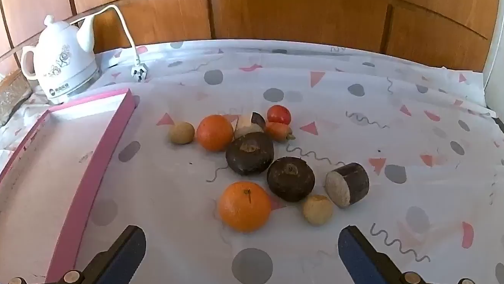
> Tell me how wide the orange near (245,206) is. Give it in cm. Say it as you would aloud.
Four centimetres
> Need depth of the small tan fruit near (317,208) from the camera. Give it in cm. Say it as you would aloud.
Eighteen centimetres
